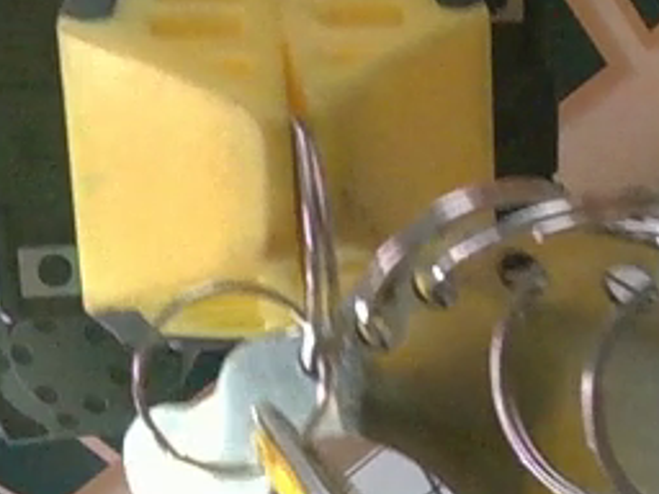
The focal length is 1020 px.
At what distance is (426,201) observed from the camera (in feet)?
0.358

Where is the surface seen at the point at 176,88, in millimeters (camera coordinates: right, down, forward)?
(-15, -16, 104)

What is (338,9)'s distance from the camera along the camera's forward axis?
0.122 meters

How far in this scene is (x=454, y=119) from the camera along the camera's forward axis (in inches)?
4.43

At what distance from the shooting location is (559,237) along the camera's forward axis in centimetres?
10.1

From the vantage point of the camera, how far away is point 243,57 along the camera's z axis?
4.29 inches

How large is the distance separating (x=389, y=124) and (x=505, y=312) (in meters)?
0.022

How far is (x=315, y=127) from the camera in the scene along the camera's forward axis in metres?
0.097

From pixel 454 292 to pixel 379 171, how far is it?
0.047ft

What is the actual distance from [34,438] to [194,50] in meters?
0.211

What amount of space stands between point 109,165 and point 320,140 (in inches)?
1.07

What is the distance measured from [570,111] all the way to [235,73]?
0.758m

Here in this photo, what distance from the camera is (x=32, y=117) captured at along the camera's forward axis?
0.562 feet

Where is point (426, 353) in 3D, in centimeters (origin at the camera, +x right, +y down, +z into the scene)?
(1.0, 1.1, 10.4)

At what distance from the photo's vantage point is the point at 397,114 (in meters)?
0.105

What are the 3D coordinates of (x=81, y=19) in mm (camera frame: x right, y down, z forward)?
(-28, -26, 118)

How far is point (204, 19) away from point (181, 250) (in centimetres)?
2.9

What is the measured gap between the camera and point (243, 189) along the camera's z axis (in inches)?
3.95
